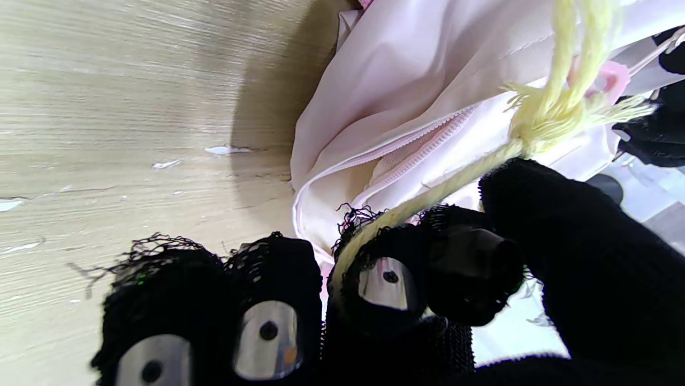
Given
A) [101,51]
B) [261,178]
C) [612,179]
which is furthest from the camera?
[612,179]

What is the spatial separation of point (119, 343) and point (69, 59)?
0.349 feet

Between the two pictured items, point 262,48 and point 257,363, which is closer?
point 257,363

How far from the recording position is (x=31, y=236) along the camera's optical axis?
15.2 cm

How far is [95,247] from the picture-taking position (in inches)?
7.12

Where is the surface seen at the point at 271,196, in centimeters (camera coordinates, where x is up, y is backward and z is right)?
(-0.3, -23.9, -5.4)

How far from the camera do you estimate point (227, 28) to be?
0.416 ft

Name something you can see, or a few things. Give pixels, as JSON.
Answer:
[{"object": "yellow cord", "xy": [481, 166]}, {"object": "zipper", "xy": [428, 139]}]

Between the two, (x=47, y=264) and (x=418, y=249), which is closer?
(x=418, y=249)

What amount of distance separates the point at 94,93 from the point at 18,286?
143mm

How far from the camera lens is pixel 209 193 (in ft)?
0.651

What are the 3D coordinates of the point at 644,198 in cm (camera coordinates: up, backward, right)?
(-4.3, -226.5, 241.9)

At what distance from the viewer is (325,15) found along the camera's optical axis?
0.479 feet

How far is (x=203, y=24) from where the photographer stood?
0.121 m

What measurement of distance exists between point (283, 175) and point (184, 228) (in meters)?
0.081

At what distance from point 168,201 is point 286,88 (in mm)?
103

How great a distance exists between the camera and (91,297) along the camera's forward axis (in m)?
0.216

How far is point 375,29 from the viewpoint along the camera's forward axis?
14.2 centimetres
